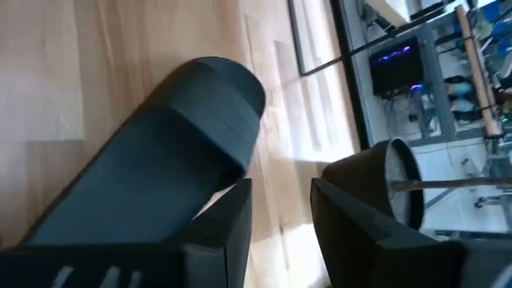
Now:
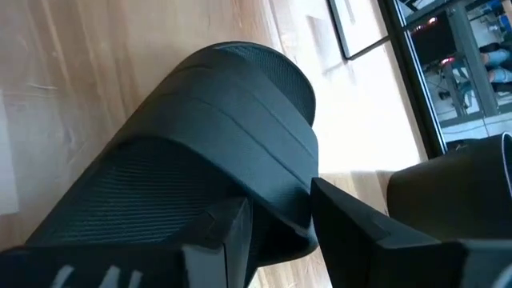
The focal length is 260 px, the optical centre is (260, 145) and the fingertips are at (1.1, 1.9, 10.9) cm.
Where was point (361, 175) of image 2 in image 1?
[302, 163]
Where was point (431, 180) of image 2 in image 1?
[347, 169]
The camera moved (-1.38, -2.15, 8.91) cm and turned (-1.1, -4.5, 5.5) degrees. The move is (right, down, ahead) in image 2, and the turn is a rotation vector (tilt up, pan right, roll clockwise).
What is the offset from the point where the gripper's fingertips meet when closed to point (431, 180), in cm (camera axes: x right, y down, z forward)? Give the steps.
In image 1: (347, 169)
Lens distortion: small
Without the rotation = (347, 169) rotated by (1.1, 4.5, -5.5) degrees = (372, 155)
Parallax in x = 372 − 431 = -59 px
Pixels from centre = 372 − 260 = 112 px
Depth = (focal length × move right − pixels from centre × move ahead) / parallax = (260 × (-1.38) − 112 × 8.91) / (-59) = (-358.8 − 997.92) / (-59) = -1356.72 / (-59) = 23.0 cm
Right of the camera ≈ 15.3 cm
Down from the camera ≈ 3.2 cm
From the fingertips = (right, down, depth) − fingertips = (15.3, 3.2, 23.0) − (1.1, 1.9, 10.9) = (14.2, 1.3, 12.1) cm
Between the fingers? no
